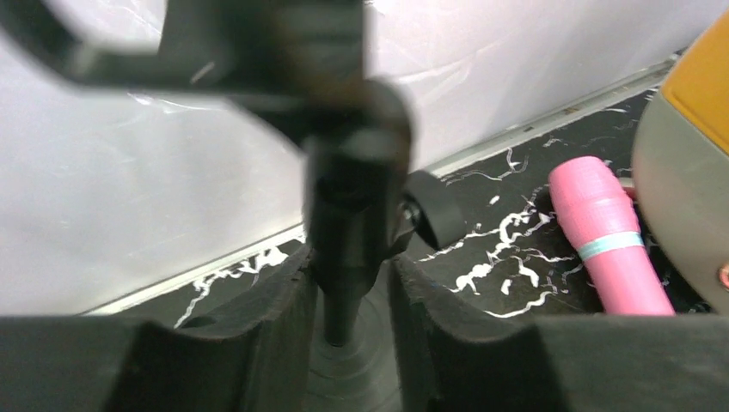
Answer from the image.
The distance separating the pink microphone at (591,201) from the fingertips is 187 mm.
